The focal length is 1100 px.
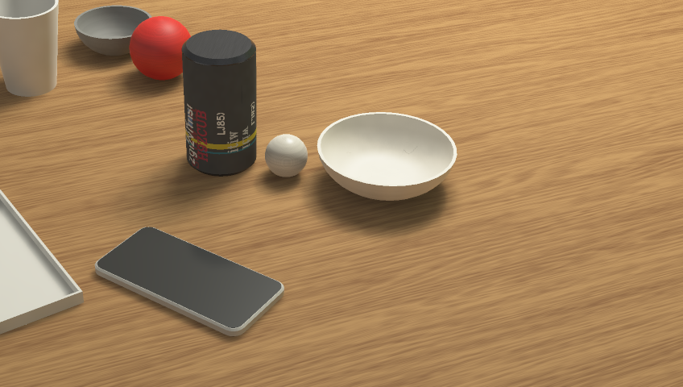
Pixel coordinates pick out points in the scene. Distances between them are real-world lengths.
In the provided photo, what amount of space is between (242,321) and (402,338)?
0.405ft

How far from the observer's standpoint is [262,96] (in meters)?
1.156

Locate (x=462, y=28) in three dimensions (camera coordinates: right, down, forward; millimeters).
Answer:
(144, -196, 1310)

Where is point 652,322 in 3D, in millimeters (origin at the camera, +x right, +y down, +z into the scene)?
(248, 103, 878)

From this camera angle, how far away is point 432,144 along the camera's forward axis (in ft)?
3.437

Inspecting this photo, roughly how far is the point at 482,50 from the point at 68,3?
497 millimetres

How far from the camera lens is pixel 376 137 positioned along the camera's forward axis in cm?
106.5

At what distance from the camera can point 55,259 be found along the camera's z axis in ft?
2.942

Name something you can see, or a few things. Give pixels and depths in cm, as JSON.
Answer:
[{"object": "ball", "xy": [159, 47], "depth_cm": 113.1}, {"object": "can", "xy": [220, 101], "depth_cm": 97.8}]

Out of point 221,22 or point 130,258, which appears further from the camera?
point 221,22

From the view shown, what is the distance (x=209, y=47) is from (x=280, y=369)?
31.3 centimetres

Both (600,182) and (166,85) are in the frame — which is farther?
(166,85)

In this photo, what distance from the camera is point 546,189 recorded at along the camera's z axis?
1032 millimetres

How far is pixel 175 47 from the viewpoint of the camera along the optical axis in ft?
3.731

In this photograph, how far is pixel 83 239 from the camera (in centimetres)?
93.9

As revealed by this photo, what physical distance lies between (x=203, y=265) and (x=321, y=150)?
0.177 m

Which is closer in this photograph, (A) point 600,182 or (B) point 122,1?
(A) point 600,182

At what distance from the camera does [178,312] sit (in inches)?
33.97
